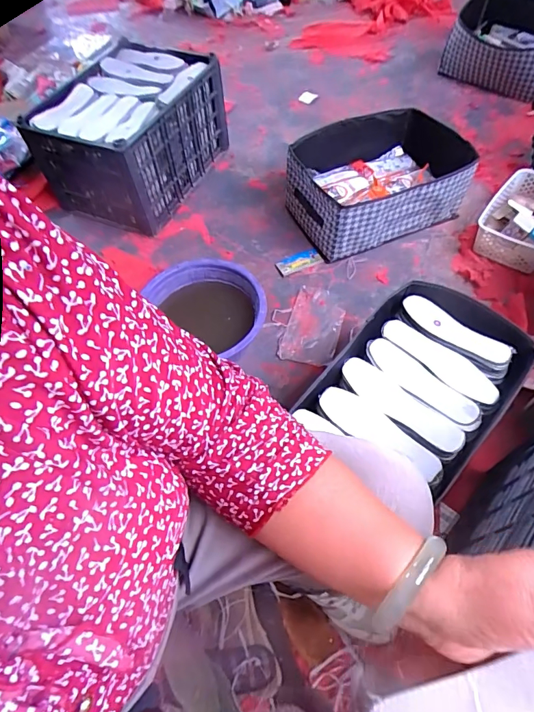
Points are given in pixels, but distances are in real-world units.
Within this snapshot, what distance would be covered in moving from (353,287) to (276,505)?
0.866 metres

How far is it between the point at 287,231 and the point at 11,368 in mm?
1122

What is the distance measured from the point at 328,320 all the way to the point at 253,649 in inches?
26.99

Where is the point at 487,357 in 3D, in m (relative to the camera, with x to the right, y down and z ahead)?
(0.419, 0.003, 0.795)

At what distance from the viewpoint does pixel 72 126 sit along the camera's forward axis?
1.190 meters

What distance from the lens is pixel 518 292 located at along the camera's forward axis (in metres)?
1.008

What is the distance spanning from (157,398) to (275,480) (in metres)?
0.109

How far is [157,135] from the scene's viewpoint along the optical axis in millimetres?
1201

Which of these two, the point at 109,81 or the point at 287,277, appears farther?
the point at 109,81

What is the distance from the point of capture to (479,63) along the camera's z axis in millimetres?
1490

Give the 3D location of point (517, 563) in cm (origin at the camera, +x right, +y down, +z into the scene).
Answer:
(15.6, 12.9, 26.1)

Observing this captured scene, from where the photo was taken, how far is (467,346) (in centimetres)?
81.6

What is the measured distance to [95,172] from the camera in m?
1.163

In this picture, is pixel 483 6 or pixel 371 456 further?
pixel 483 6

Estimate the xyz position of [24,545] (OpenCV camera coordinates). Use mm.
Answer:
(-124, 97, 214)

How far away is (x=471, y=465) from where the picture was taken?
0.832 metres

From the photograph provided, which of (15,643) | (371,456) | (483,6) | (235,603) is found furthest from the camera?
(483,6)

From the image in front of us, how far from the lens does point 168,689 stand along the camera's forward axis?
67.5cm

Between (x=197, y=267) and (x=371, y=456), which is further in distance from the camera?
(x=197, y=267)

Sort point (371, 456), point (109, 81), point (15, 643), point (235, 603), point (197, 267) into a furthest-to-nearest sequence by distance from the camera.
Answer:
point (109, 81)
point (197, 267)
point (235, 603)
point (371, 456)
point (15, 643)

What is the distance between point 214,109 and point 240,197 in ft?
1.024

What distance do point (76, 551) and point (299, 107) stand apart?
187.0 centimetres

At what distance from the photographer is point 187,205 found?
1.348 m
